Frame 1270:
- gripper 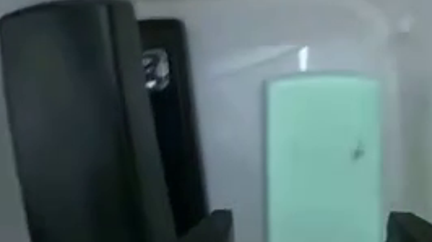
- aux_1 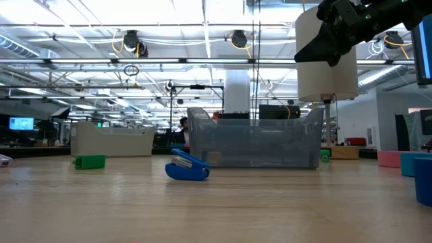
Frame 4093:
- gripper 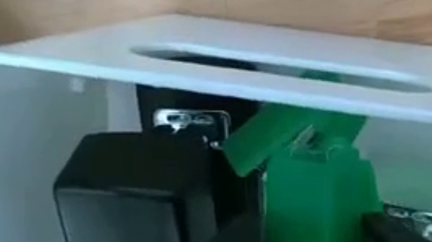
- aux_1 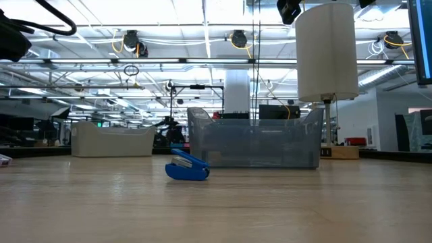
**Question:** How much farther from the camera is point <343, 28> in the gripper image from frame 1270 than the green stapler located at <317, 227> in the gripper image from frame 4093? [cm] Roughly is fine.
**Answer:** 9cm.

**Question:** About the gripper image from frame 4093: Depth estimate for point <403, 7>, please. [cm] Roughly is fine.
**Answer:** 15cm.

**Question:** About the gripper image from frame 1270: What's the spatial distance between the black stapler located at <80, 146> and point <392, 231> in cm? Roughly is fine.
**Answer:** 8cm.

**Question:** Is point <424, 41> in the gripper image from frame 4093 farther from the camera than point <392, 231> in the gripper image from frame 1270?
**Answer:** Yes.

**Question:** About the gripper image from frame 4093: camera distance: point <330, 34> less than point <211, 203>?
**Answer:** No.

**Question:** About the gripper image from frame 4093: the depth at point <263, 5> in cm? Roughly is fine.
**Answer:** 16cm.

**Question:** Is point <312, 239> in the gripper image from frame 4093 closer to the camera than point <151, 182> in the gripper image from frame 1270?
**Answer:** Yes.

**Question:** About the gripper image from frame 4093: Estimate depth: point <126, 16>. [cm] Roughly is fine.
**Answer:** 17cm.

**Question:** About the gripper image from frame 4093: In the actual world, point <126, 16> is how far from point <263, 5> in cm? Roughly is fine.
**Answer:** 5cm.

